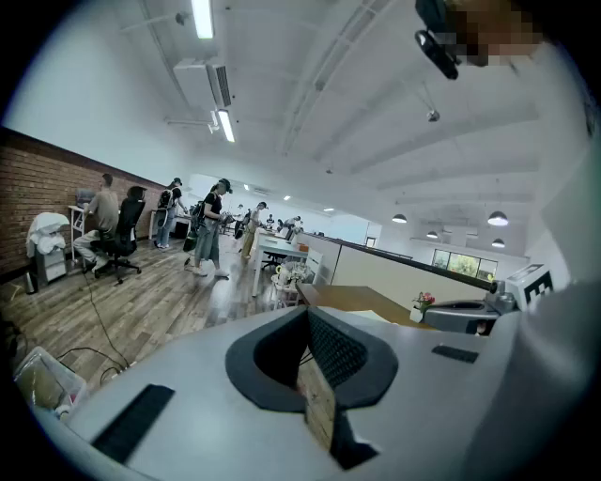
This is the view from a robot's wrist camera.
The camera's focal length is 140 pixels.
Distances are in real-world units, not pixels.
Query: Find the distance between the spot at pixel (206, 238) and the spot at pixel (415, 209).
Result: 7.02 metres.
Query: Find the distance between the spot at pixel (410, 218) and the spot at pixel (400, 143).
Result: 3.69 metres.
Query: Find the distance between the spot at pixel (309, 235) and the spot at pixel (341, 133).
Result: 2.69 metres.
